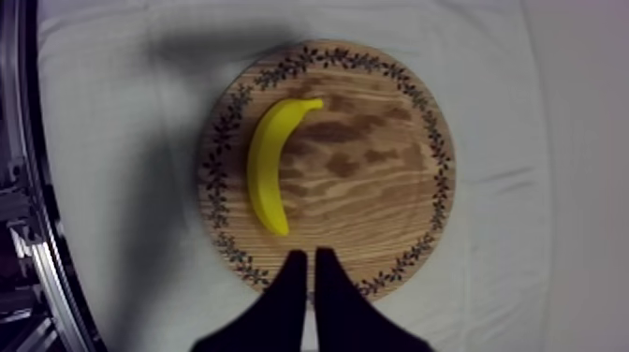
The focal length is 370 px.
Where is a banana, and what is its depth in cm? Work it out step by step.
Location: (270, 166)
Endpoints: (260, 221), (293, 99)
Size in the image = √((293 − 260)² + (221 − 99)²) = 126 px
Actual size ≈ 12.5 cm
Distance from the camera = focal length × actual size / size in the image = 370 × 12.5 / 126 = 36.7 cm
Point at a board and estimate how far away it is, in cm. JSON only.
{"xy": [374, 187], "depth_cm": 41.2}
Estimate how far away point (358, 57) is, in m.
0.387
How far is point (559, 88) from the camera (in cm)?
48.2
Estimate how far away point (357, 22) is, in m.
0.390
